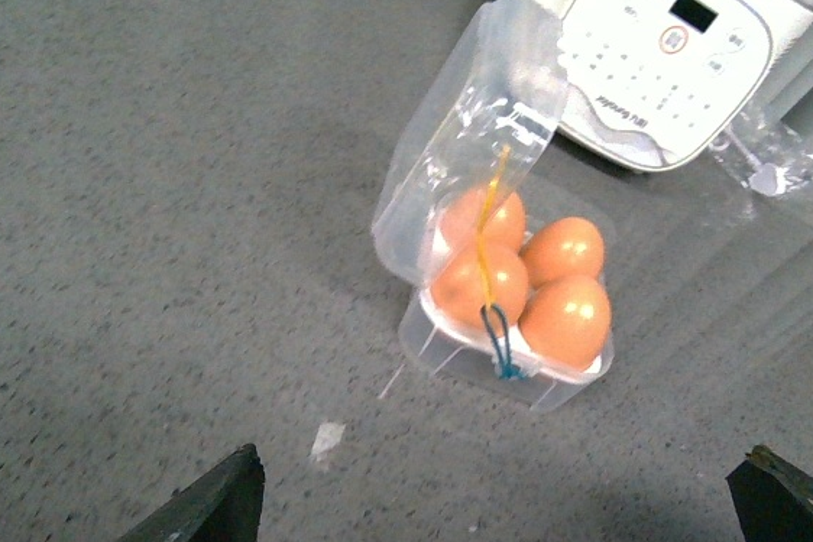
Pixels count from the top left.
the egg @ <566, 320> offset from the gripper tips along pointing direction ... 14.8 cm
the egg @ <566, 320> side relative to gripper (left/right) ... right
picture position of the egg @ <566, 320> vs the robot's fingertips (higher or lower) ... higher
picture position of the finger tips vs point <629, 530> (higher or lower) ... higher
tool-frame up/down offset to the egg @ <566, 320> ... down by 4.7 cm
